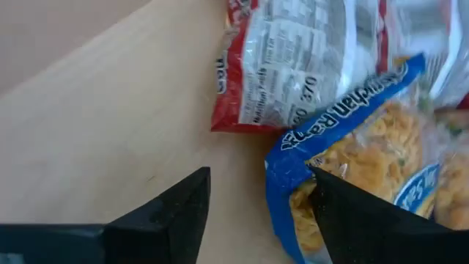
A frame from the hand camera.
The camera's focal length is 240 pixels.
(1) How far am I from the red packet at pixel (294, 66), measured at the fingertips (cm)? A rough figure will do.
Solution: approximately 6 cm
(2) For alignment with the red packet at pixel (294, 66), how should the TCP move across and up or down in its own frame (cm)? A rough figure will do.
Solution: 2 cm right / 5 cm up
